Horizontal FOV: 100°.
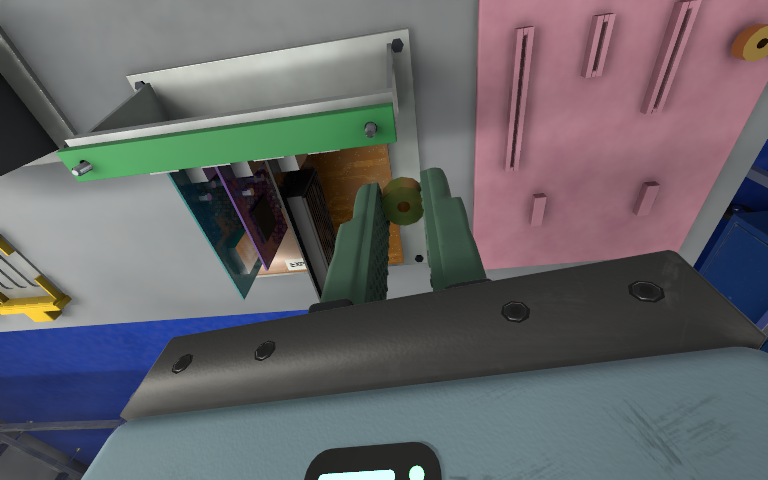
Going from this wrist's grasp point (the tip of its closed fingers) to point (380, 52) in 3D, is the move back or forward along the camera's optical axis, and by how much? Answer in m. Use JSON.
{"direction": "forward", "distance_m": 0.072}

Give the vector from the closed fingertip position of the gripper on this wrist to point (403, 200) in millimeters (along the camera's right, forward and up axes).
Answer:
(-1, -12, -4)

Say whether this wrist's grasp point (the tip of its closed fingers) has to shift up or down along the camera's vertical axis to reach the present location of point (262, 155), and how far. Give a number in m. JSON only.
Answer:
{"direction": "up", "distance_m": 0.024}

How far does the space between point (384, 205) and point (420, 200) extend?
1.6 cm

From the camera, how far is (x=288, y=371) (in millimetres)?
62

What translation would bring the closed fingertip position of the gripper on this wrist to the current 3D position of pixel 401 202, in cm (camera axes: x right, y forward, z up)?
(-0.1, -0.2, -0.4)

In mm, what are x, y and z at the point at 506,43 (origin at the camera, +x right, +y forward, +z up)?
(82, 216, 131)

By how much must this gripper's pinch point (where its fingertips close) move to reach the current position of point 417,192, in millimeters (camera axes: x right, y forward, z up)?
(5, -15, -1)

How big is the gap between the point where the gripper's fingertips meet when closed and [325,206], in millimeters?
124

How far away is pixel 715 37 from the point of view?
210mm

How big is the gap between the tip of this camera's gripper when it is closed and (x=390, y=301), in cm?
9.0

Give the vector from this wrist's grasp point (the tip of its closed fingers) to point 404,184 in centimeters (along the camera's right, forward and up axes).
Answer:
(-0.1, -1.4, 0.2)

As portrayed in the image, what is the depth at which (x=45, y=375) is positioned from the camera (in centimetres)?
214.0

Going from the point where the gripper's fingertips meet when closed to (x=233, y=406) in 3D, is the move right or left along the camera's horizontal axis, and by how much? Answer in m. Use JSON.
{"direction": "left", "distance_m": 0.037}

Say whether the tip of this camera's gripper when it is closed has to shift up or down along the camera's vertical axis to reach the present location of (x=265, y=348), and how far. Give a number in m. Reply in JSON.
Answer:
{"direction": "down", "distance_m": 0.044}

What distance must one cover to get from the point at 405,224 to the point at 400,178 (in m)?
0.021

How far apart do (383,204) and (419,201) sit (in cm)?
1.6

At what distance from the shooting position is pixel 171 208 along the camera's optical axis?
312 mm

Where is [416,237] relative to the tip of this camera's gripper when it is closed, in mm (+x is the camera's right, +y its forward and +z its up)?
(23, 168, -19)

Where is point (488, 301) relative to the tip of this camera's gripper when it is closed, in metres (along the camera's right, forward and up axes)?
(0.010, -0.090, -0.033)
